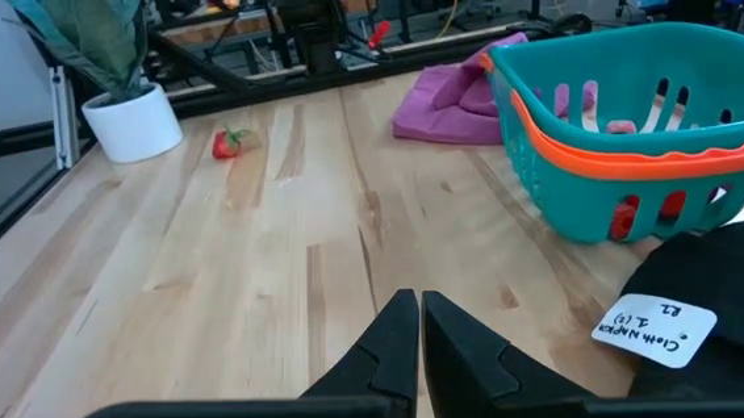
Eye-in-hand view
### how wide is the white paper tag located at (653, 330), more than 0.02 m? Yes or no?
yes

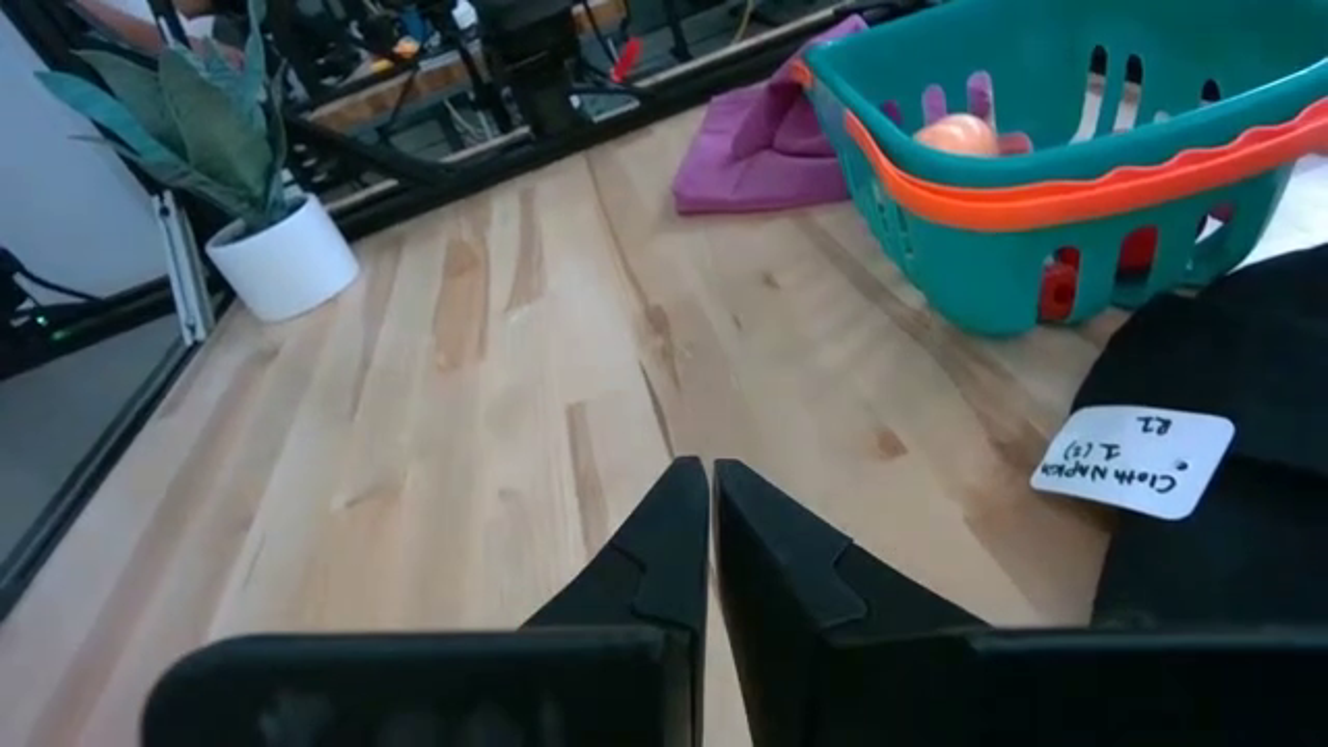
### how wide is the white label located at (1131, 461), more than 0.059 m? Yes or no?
no

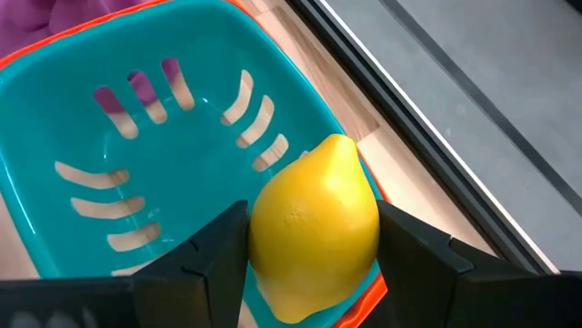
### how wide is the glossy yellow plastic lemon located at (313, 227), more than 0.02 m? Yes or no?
yes

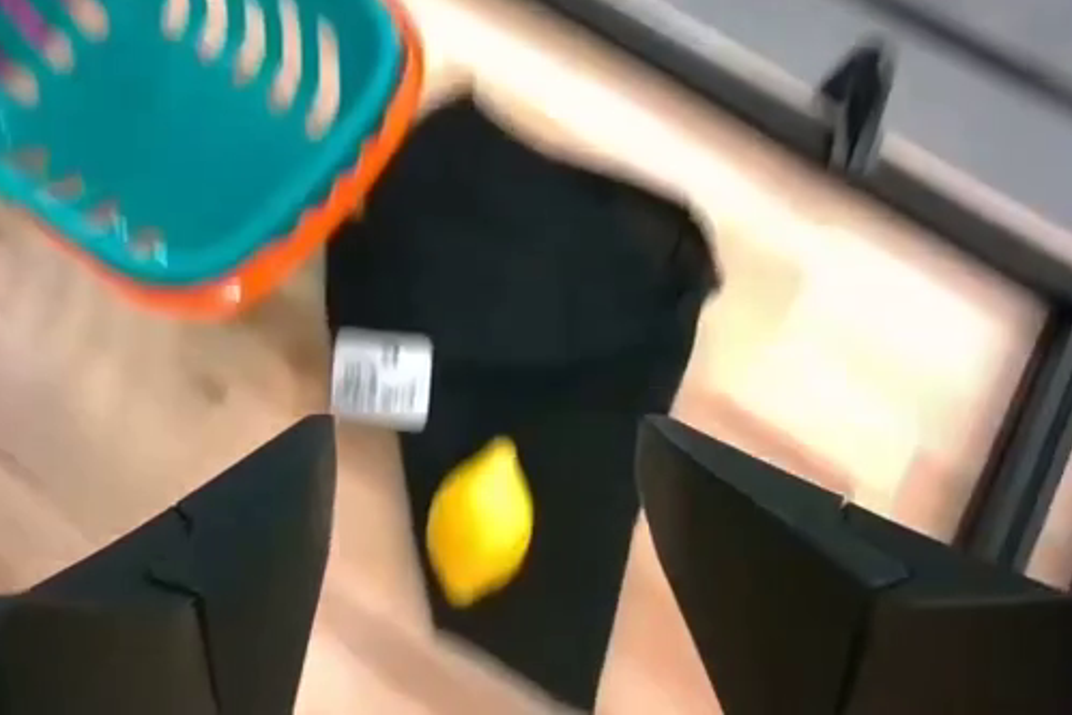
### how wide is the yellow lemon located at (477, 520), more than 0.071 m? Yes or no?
no

